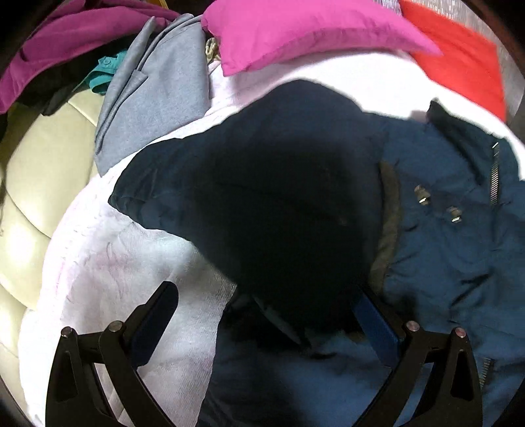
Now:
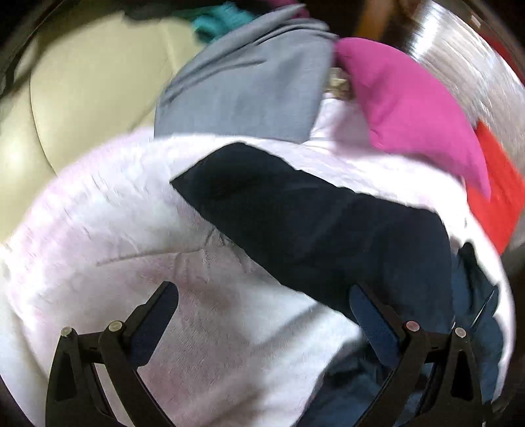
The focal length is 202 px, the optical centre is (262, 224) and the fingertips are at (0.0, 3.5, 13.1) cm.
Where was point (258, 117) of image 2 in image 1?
[157, 119]
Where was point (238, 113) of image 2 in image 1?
[143, 126]
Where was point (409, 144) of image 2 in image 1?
[268, 47]
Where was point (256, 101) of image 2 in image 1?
[152, 109]
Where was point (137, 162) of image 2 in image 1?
[93, 201]
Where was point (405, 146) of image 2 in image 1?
[265, 52]
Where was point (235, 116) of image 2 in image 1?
[141, 129]
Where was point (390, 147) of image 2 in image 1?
[246, 65]
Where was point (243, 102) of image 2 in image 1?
[143, 116]
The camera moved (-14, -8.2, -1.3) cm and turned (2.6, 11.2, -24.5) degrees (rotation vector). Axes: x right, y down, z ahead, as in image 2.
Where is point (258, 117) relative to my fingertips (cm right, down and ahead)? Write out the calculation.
Same point in image 1: (157, 119)
Lens distortion: too large to triangulate
Estimated depth ≈ 27.4 cm
Right of the camera ≈ -0.6 cm
Down from the camera ≈ -16.2 cm
From the fingertips = (right, down, depth) - fingertips = (-0.6, -16.2, 27.4) - (0.0, 3.5, 13.1) = (-0.6, -19.7, 14.3) cm
Between the fingers? no
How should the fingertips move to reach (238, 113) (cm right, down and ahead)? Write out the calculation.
Same point in image 1: (143, 126)
Lens distortion: too large to triangulate
Estimated depth ≈ 26.6 cm
Right of the camera ≈ -3.5 cm
Down from the camera ≈ -16.5 cm
From the fingertips = (right, down, depth) - fingertips = (-3.5, -16.5, 26.6) - (0.0, 3.5, 13.1) = (-3.5, -20.0, 13.5) cm
Between the fingers? no
